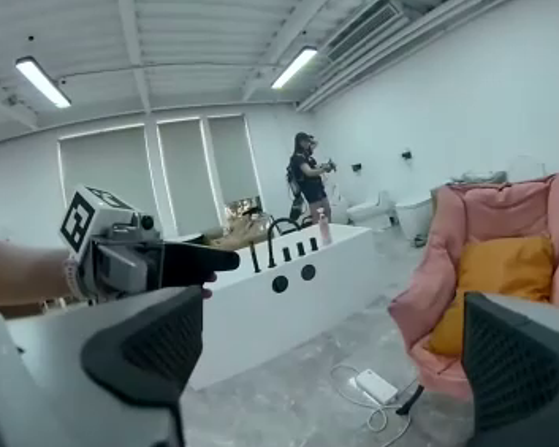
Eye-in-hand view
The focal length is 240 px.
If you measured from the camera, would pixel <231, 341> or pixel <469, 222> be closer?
Pixel <469, 222>

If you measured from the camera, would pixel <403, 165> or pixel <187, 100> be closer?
Pixel <403, 165>

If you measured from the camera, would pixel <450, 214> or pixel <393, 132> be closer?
Pixel <450, 214>

